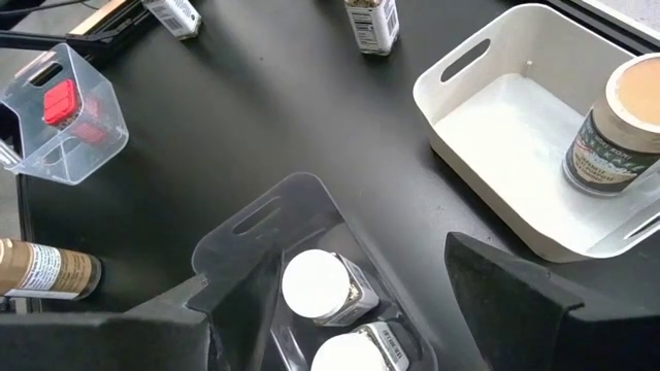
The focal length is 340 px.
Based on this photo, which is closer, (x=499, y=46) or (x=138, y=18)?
(x=499, y=46)

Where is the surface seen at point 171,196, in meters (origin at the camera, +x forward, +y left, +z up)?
(0.445, 0.218, -0.013)

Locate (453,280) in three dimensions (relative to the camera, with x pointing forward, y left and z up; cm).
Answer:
(9.9, -3.6, -2.8)

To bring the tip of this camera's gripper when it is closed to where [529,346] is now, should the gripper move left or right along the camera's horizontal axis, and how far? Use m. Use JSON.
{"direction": "right", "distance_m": 0.029}

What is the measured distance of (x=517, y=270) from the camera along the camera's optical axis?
0.242ft

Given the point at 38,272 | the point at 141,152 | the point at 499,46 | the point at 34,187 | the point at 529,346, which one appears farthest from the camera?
the point at 34,187

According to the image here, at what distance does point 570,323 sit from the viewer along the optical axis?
0.055m

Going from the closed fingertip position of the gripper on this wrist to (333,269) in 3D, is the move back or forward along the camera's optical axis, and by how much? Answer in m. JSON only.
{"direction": "forward", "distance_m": 0.111}

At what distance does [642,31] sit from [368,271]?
0.352 metres

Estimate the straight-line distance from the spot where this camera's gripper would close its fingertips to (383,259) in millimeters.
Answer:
230

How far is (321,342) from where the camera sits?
31.7 centimetres

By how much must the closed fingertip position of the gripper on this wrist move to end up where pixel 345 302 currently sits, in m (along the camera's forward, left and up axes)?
(0.112, 0.002, -0.059)

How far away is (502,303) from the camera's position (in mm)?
74

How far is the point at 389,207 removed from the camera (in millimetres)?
348

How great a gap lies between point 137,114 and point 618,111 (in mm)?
594

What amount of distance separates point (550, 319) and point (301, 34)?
19.54 inches

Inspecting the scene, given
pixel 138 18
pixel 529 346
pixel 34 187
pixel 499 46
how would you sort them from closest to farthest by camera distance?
pixel 529 346, pixel 499 46, pixel 34 187, pixel 138 18

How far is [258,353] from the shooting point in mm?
86

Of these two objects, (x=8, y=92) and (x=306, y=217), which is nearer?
(x=306, y=217)

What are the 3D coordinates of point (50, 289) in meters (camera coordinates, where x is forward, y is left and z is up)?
(0.376, 0.325, -0.118)

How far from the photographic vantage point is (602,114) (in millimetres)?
215

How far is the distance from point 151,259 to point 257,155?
0.617 ft

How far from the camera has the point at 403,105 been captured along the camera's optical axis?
1.270ft

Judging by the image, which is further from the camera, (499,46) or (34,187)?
(34,187)

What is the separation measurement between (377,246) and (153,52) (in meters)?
0.529

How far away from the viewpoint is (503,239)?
0.304 m

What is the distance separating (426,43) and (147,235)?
0.433 meters
